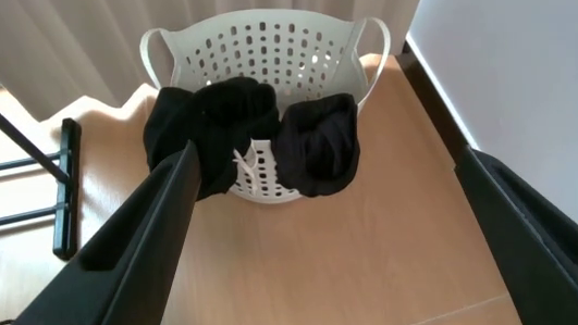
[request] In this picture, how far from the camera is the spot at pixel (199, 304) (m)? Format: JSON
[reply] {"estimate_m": 0.699}
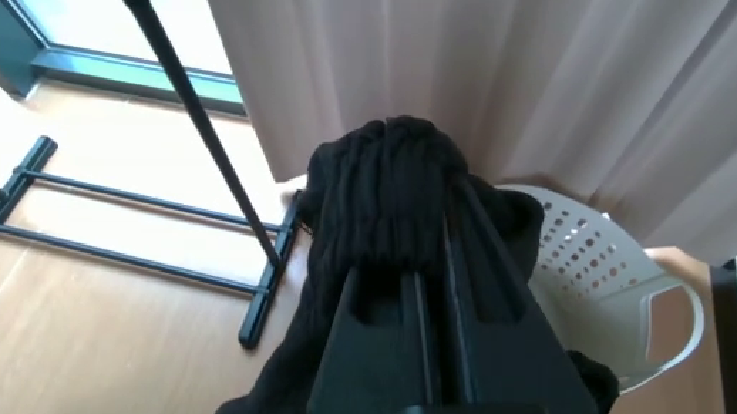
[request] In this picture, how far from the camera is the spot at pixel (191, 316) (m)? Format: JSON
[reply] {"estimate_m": 1.034}
